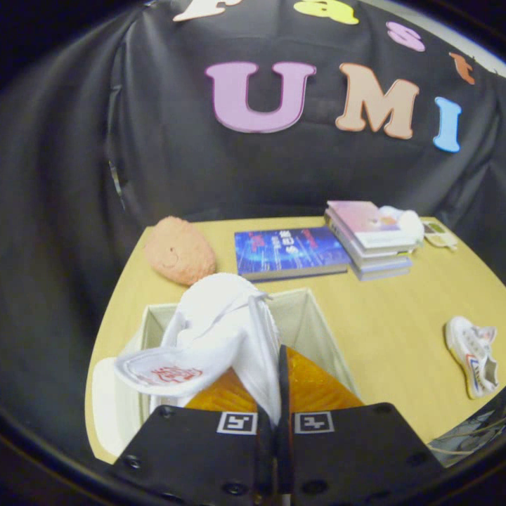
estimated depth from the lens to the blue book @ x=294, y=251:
532 mm.
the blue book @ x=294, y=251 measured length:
261 mm.
